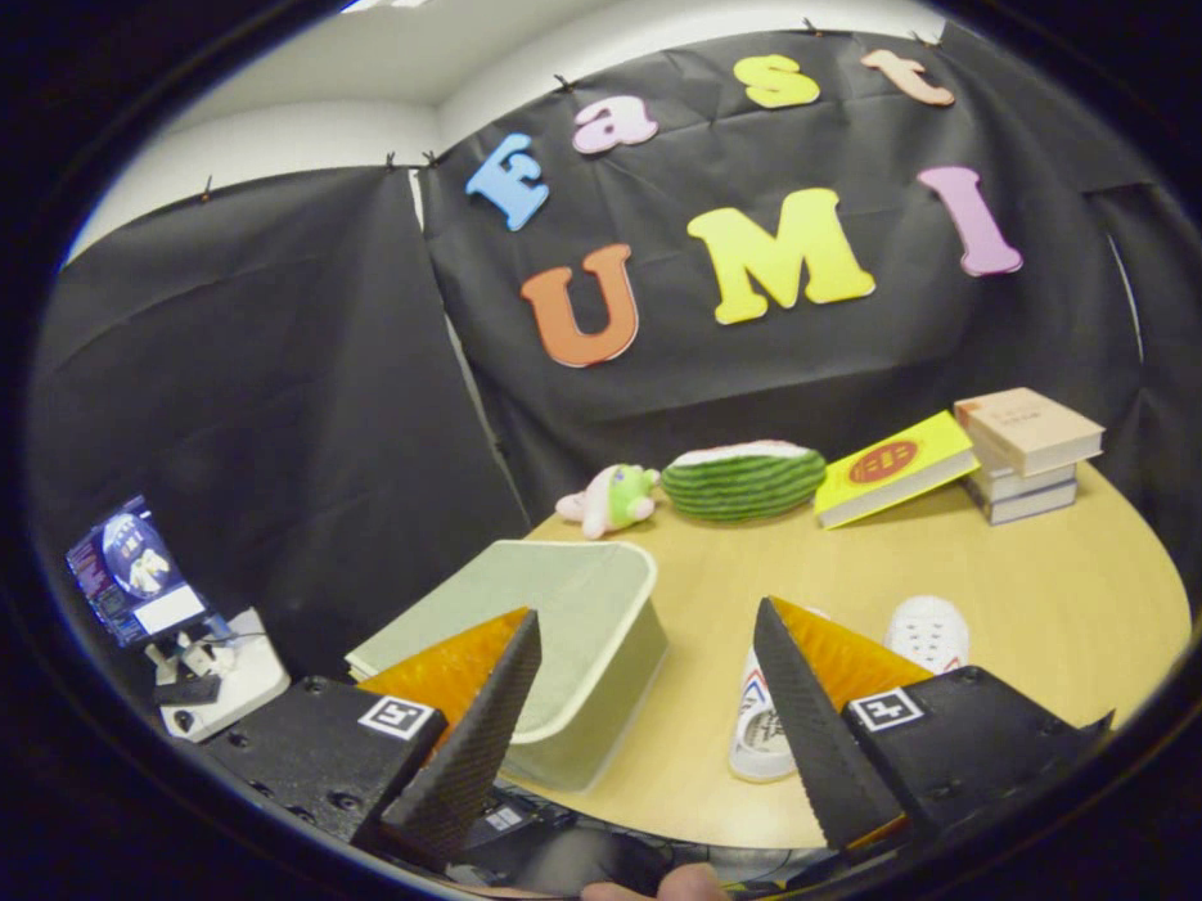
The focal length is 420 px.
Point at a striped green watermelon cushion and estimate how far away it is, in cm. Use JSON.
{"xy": [743, 478], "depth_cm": 65.7}
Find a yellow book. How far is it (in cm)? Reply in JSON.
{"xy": [892, 468], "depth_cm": 56.5}
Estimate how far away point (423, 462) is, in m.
1.050
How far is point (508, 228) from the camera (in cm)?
94.0
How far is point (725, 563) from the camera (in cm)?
60.8
